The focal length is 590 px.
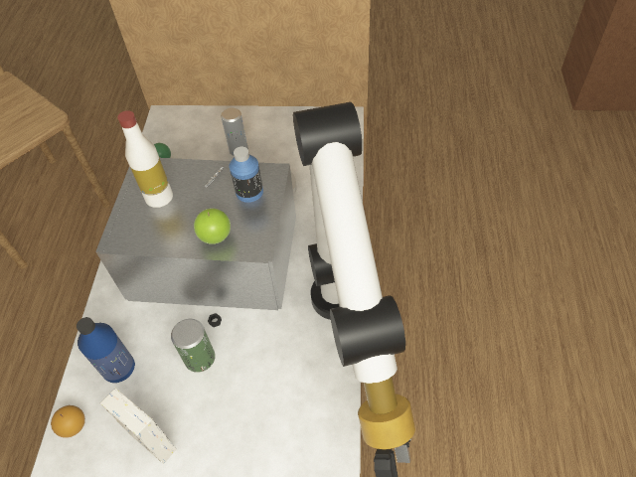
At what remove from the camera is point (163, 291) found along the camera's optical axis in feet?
4.299

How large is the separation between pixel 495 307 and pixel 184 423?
1241 millimetres

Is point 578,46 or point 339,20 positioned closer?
point 339,20

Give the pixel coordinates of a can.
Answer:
(234,129)

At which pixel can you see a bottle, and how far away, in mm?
(104, 350), 1141 mm

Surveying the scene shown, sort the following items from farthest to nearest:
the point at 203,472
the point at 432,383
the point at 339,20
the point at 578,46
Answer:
the point at 578,46 → the point at 432,383 → the point at 339,20 → the point at 203,472

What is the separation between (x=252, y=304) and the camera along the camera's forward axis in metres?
1.318

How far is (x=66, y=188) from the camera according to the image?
246.5 centimetres

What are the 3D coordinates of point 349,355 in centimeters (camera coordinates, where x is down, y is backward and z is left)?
(16.8, -84.2, -4.5)

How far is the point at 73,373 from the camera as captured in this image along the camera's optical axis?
1.264 metres

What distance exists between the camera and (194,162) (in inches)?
53.01

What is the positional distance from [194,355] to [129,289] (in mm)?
248

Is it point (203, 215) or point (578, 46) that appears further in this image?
point (578, 46)

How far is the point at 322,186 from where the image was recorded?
90.8cm

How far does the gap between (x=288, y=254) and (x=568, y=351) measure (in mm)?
1108

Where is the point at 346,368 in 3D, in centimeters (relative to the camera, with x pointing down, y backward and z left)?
(27.4, -123.9, -6.0)

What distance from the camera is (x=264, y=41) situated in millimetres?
1553

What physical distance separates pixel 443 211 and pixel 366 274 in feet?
4.939

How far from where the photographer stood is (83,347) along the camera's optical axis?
3.716 feet
